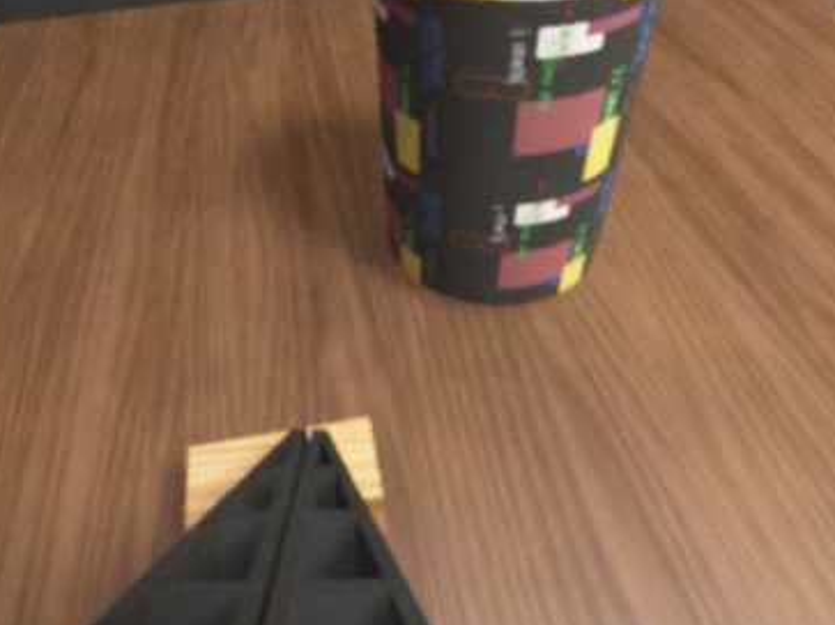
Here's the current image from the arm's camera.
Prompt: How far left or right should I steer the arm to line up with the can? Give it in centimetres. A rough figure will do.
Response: right: 5 centimeters

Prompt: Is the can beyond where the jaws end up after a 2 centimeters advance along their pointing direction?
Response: no

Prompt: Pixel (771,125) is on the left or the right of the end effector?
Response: right

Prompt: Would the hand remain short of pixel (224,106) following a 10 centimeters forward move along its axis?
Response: yes

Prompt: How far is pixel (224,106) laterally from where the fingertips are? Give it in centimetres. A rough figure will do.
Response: left: 5 centimeters

